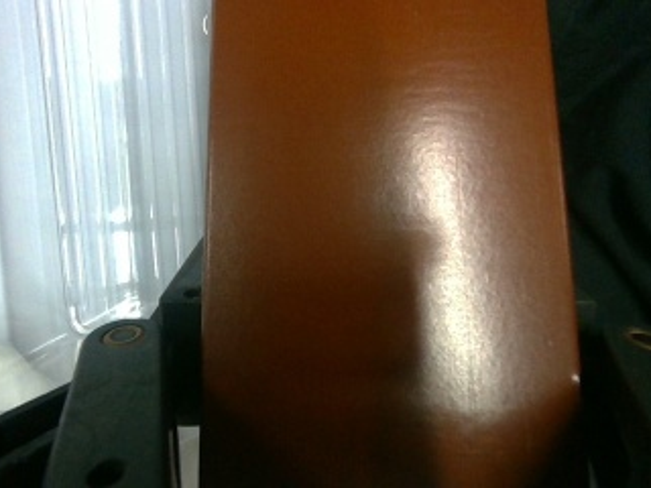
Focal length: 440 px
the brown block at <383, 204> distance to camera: 6.8cm
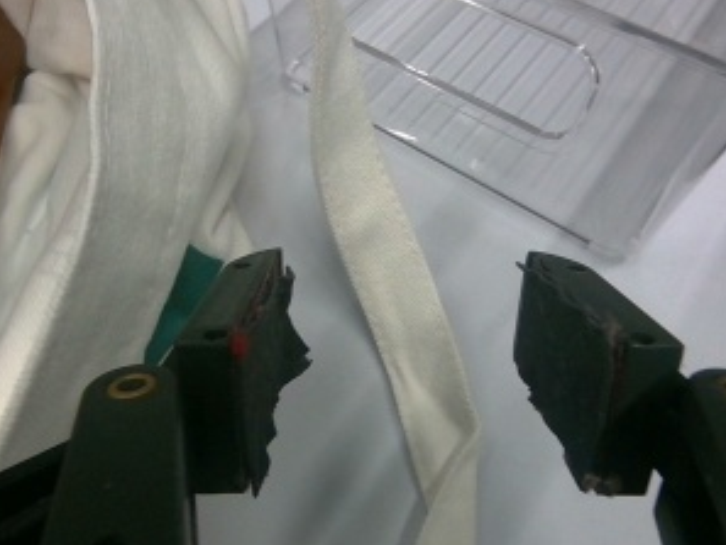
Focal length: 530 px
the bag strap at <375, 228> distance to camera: 15.9cm
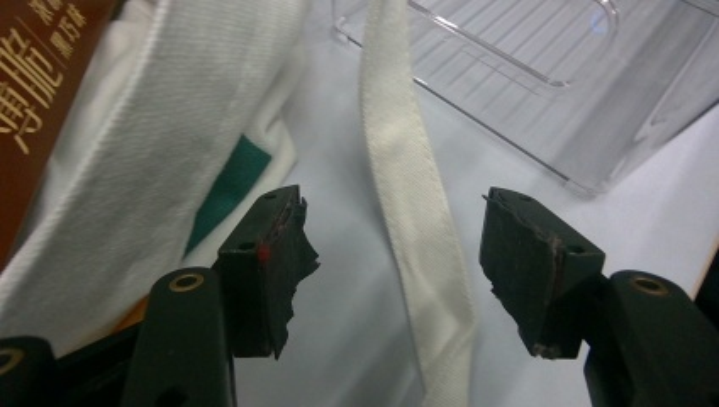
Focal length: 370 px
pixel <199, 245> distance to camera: 12.8cm
